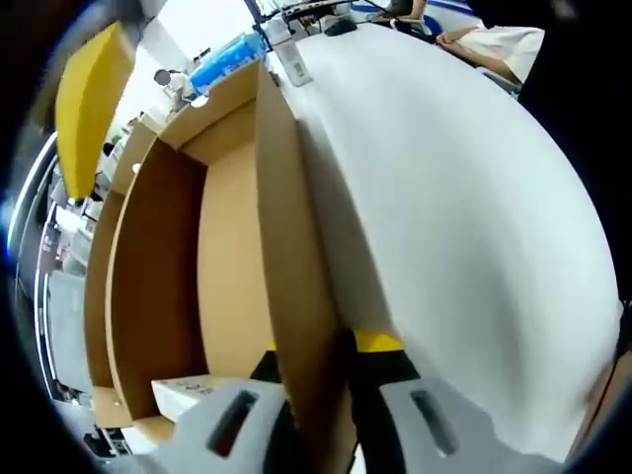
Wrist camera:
What's the camera's distance to the point at 243,131 (millimetres)? Use a full sentence.
Answer: The depth of the point at 243,131 is 210 mm.
I need to know which is nearer the camera, the wide white counter at 464,217 or the point at 332,125. Use a full sentence.
Answer: Looking at the wide white counter at 464,217 and the point at 332,125, what sits nearer the lens is the wide white counter at 464,217.
Quick one: depth of the point at 486,185 (millimetres)? Use a full sentence.
Answer: Seen from the camera, the point at 486,185 lies at a depth of 126 mm.
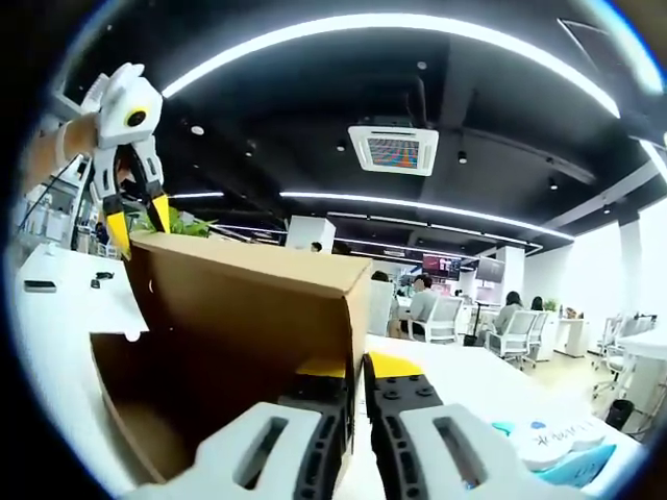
What's the camera's distance to the point at 397,324 (millimetres)? Use a full sentence.
Answer: The depth of the point at 397,324 is 2725 mm.
I need to know which is nearer the camera, the point at 418,239 or the point at 401,136. Use a full sentence.
Answer: Looking at the point at 418,239 and the point at 401,136, what sits nearer the lens is the point at 401,136.
Quick one: depth of the point at 387,102 (millimetres)? Use a full sentence.
Answer: Seen from the camera, the point at 387,102 lies at a depth of 1837 mm.
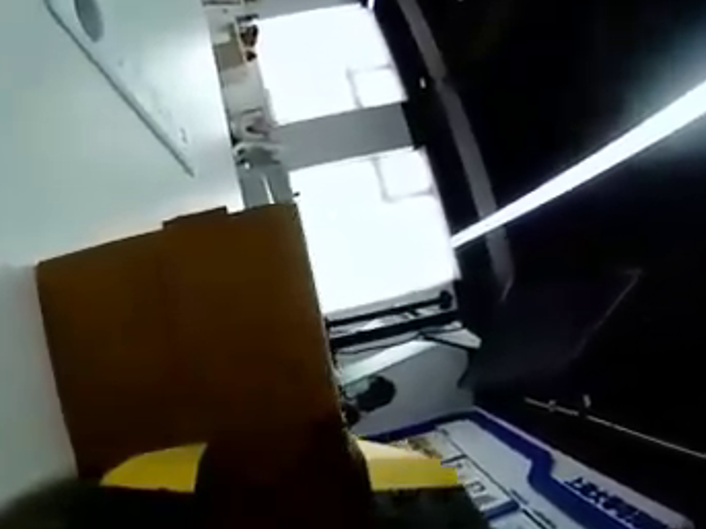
What's the camera's distance to the point at 375,175 (millimetres)? Use a full sentence.
Answer: The depth of the point at 375,175 is 5141 mm.
I need to know which is nearer the camera, the point at 431,130 or the point at 441,521. Use a full sentence.
Answer: Looking at the point at 431,130 and the point at 441,521, what sits nearer the lens is the point at 441,521.
Quick one: depth of the point at 315,56 (millimetres)? Use a full sentence.
Answer: Seen from the camera, the point at 315,56 lies at a depth of 5040 mm.
